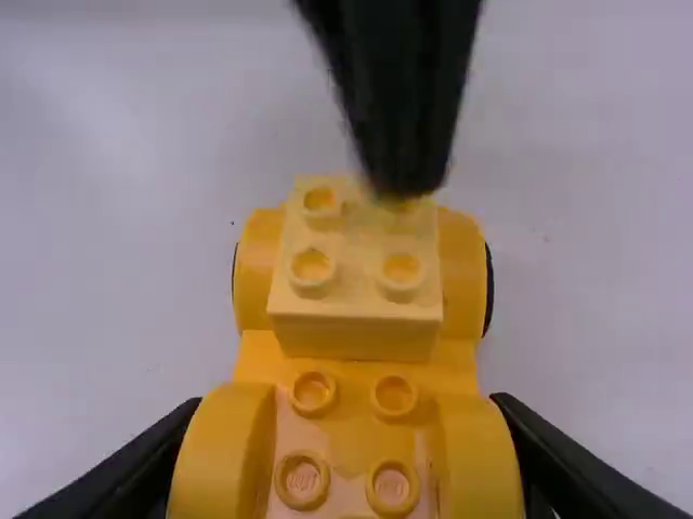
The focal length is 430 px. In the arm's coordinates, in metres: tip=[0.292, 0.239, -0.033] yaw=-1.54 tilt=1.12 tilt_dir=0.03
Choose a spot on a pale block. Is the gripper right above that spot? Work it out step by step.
Pale block: at (356, 320)
Where the gripper would land: (350, 419)
Error right in the image ≈ 0.001 m
Error up in the image ≈ 0.009 m
Image right, in the arm's axes = (cos(yaw), sin(yaw)) = (cos(-1.54), sin(-1.54)) = (0.031, -1.000)
Image up, in the arm's axes = (-sin(yaw), cos(yaw)) = (1.000, 0.031)
Move = error right × image right + error up × image up = 0.001 × (0.031, -1.000) + 0.009 × (1.000, 0.031) = (0.009, -0.001) m
Target = tip + move = (0.292, 0.239) + (0.009, -0.001) = (0.301, 0.238) m
Length of the move = √(0.009² + (-0.001)²) = 0.009 m
Lined up (within 0.02 m)? 0.009 < 0.02, so yes
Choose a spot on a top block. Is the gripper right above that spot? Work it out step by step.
Top block: at (356, 297)
Where the gripper would land: (350, 419)
Error right in the image ≈ 0.001 m
Error up in the image ≈ 0.012 m
Image right, in the arm's axes = (cos(yaw), sin(yaw)) = (cos(-1.54), sin(-1.54)) = (0.031, -1.000)
Image up, in the arm's axes = (-sin(yaw), cos(yaw)) = (1.000, 0.031)
Move = error right × image right + error up × image up = 0.001 × (0.031, -1.000) + 0.012 × (1.000, 0.031) = (0.012, -0.001) m
Target = tip + move = (0.292, 0.239) + (0.012, -0.001) = (0.304, 0.238) m
Length of the move = √(0.012² + (-0.001)²) = 0.012 m
Lined up (within 0.02 m)? 0.012 < 0.02, so yes
